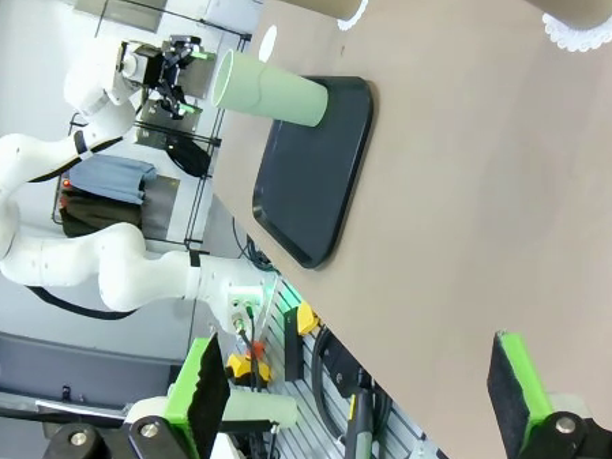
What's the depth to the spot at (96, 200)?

About 4.145 meters.

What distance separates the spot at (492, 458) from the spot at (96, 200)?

About 4.330 meters.

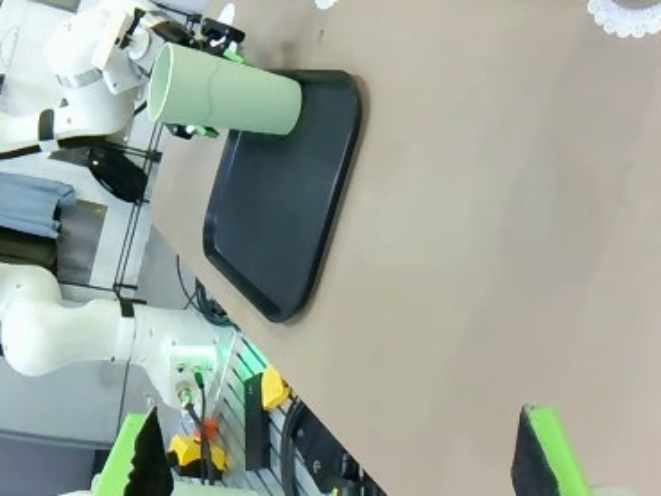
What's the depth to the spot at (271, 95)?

About 0.696 meters.

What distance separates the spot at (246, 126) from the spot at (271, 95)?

About 0.044 meters.

